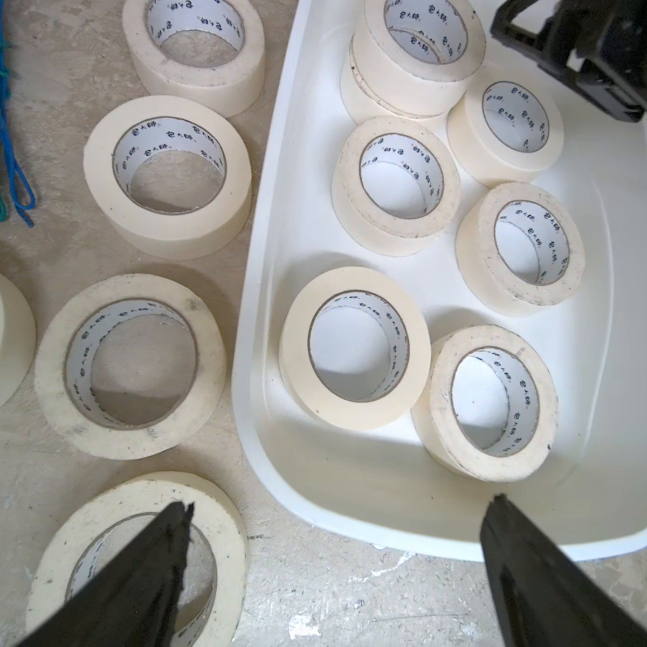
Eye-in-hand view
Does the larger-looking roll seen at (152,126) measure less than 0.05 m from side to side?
No

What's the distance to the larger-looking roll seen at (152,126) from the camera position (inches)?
The depth is 11.2 in.

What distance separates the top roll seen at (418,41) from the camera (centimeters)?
I'd estimate 36.6 cm.

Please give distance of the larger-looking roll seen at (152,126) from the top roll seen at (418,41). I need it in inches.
That's roughly 10.6 in.

